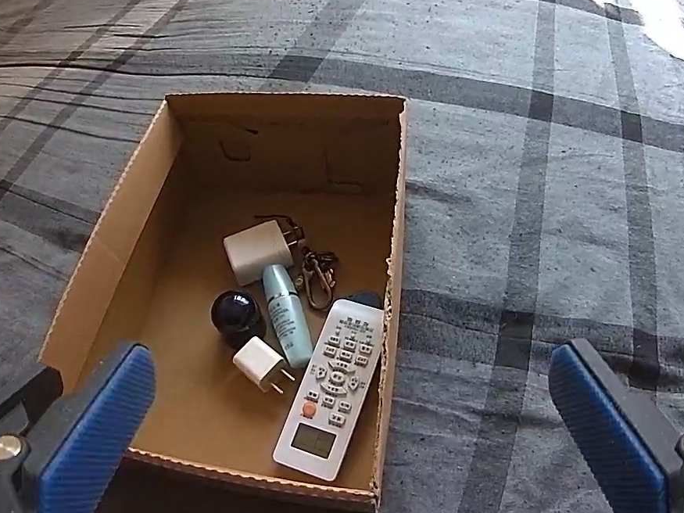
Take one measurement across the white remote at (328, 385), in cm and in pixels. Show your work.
Actual span ≈ 4.5 cm
Opposite edges: (303, 376), (364, 398)
Span in the image = √((364 - 303)² + (398 - 376)²) = 65 px
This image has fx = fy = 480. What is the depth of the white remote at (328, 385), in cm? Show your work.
Distance from the camera = focal length × actual span / span in the image = 480 × 4.5 / 65 = 33.2 cm
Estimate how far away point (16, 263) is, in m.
0.424
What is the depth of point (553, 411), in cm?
31.0
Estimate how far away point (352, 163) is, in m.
0.433
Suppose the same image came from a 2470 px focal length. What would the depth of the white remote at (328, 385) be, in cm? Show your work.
Distance from the camera = focal length × actual span / span in the image = 2470 × 4.5 / 65 = 171.0 cm
